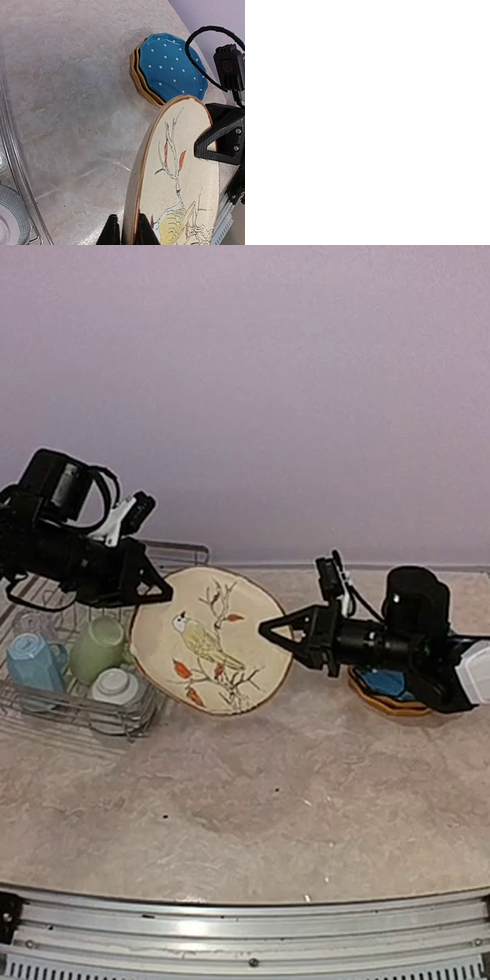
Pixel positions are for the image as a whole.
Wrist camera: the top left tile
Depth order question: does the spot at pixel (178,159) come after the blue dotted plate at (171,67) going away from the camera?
no

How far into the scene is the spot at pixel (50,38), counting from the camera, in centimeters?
roughly 36.2 cm

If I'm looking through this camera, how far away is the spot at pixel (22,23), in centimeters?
roughly 33.6 cm

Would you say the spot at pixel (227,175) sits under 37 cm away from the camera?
no

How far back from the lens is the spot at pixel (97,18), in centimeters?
roughly 43.7 cm

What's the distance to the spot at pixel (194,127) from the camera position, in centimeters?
roughly 17.2 cm

